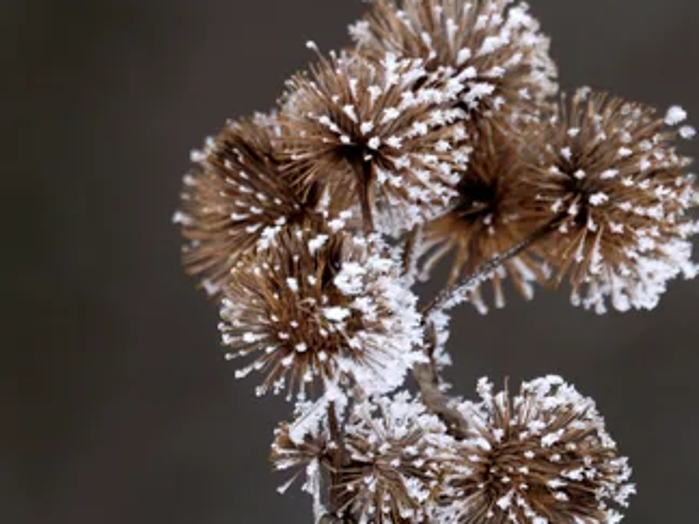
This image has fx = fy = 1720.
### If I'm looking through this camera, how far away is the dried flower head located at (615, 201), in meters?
0.20 m

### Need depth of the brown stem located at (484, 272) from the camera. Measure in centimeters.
20 cm

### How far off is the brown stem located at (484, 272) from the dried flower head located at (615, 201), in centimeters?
2 cm

